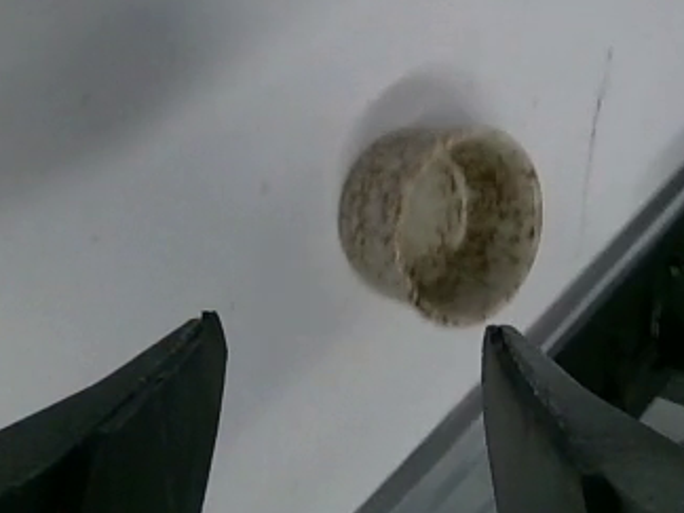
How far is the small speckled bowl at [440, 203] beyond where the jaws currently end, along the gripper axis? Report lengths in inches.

5.5

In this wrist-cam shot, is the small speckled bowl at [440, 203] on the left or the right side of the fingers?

right

